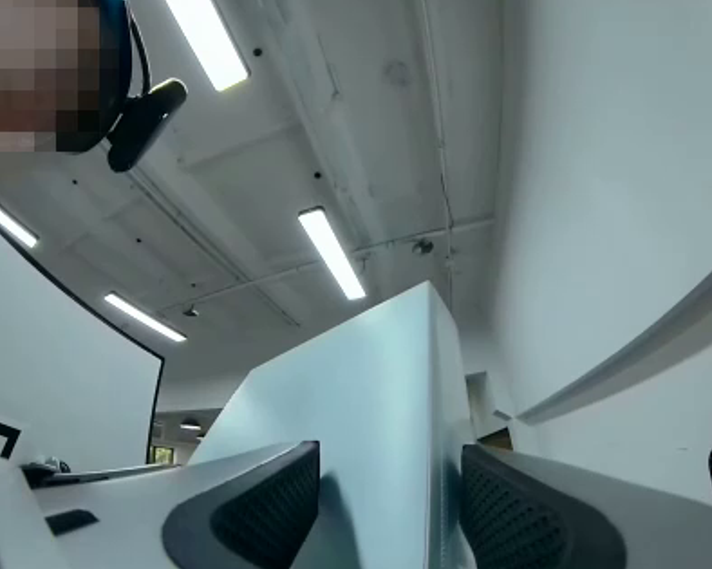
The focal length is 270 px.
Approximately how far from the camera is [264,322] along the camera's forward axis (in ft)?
14.56

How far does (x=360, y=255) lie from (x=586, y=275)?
76.34 inches

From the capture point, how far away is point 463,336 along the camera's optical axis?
3.31 m

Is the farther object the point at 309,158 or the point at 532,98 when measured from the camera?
the point at 309,158

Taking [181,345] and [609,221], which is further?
[181,345]

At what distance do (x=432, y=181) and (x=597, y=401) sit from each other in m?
2.04

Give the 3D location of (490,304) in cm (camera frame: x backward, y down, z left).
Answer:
(-289.5, 20.8, -153.5)

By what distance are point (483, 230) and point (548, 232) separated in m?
1.09

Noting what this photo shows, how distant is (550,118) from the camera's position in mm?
1018

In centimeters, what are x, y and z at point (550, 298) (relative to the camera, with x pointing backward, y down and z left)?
(-142.1, 6.6, -117.6)

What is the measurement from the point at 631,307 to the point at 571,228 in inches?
19.66

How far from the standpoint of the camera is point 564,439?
5.227 feet

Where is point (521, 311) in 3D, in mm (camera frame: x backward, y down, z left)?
(-1949, 198, -1321)

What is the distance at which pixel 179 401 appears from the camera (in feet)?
14.47

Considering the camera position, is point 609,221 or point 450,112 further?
point 450,112

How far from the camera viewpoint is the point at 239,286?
2898 mm

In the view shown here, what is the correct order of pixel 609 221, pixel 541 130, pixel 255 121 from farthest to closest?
1. pixel 255 121
2. pixel 541 130
3. pixel 609 221

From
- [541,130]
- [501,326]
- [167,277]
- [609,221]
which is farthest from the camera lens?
[167,277]

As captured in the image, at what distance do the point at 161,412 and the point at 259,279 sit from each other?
4190 millimetres

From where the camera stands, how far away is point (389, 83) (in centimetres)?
162.2

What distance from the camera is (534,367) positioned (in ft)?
5.96

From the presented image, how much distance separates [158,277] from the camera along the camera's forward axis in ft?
11.55

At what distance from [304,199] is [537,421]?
315.2 cm
